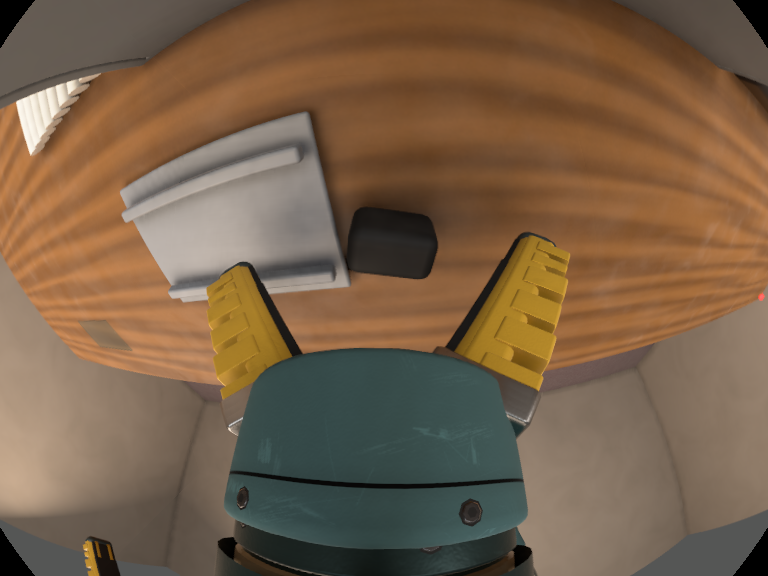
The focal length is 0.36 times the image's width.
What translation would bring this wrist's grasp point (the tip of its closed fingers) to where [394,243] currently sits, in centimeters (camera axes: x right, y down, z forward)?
(0.5, -1.2, -0.6)

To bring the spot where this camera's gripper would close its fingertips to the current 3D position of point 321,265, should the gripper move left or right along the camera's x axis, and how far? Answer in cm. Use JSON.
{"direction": "left", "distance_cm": 3.4}

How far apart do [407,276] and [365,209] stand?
3.7 cm

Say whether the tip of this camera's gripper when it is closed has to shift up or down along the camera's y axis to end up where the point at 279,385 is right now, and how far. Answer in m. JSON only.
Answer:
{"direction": "down", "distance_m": 0.024}

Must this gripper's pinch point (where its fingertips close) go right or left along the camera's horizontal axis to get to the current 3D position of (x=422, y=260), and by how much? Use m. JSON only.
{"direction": "right", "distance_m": 0.017}

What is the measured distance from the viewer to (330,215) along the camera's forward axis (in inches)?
5.07

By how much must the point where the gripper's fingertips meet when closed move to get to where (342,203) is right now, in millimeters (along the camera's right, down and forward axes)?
(-20, -35, 12)

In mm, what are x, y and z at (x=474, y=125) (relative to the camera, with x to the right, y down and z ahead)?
(40, -72, 102)

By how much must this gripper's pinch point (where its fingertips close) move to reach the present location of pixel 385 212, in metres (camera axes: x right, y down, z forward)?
(0.001, -0.029, 0.006)

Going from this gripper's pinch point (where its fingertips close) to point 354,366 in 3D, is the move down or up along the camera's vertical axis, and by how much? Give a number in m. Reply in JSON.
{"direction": "down", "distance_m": 0.020}

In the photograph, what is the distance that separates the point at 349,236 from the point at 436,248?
0.038m

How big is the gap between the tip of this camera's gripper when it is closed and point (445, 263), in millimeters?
52

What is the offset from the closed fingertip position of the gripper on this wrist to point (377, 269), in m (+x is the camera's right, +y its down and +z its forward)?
(-0.002, -0.001, 0.002)

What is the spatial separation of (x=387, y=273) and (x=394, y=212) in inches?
1.17

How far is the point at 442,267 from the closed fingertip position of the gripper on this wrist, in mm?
52

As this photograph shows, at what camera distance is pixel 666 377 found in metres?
1.395

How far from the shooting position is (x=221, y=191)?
0.117 meters

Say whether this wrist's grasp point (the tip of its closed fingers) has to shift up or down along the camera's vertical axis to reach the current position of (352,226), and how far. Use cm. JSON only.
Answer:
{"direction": "up", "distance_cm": 2.0}

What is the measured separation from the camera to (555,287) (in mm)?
73

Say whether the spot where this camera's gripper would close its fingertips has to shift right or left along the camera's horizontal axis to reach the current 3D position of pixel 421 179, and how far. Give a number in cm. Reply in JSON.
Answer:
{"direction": "right", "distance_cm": 1.9}
